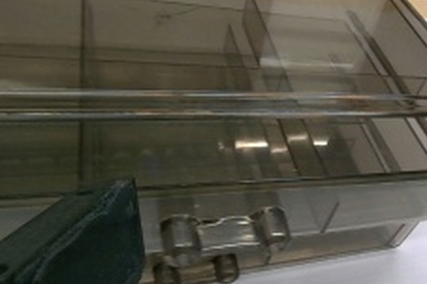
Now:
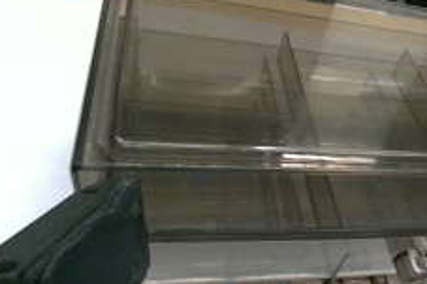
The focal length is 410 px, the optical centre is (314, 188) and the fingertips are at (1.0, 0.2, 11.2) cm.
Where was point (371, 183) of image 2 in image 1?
[158, 131]
